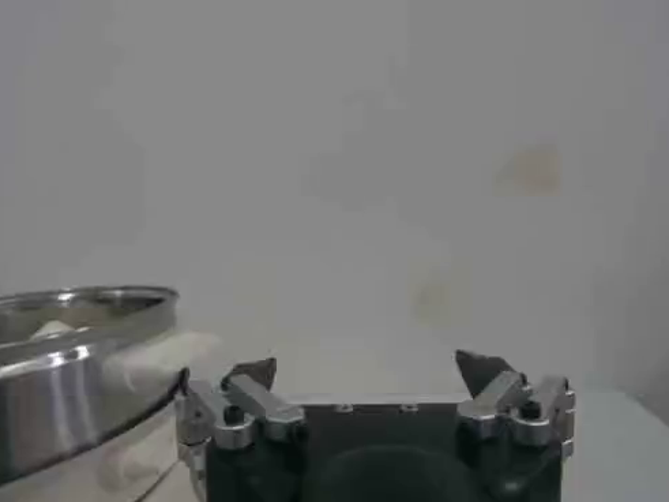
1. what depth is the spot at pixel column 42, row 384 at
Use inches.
9.9
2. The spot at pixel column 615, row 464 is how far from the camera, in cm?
45.2
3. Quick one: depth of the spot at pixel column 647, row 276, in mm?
616
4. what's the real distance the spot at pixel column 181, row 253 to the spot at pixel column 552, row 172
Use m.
0.558
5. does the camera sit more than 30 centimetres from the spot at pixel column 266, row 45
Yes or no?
Yes.
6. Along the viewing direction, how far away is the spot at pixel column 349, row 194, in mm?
651
